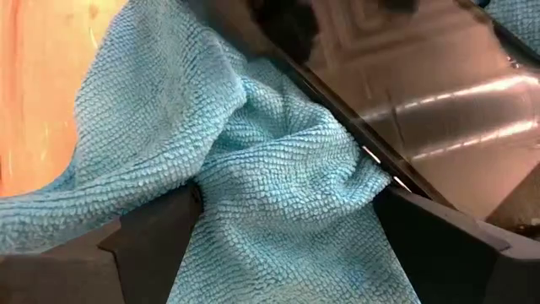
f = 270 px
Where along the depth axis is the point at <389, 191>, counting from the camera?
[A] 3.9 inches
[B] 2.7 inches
[A]
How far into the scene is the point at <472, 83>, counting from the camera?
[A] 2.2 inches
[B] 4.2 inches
[B]
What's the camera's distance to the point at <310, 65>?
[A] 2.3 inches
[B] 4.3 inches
[B]
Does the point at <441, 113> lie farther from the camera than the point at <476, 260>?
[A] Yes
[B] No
[A]
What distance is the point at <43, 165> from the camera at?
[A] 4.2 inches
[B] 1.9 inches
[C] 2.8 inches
[A]
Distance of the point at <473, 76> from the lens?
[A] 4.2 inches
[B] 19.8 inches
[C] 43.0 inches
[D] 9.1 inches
[A]
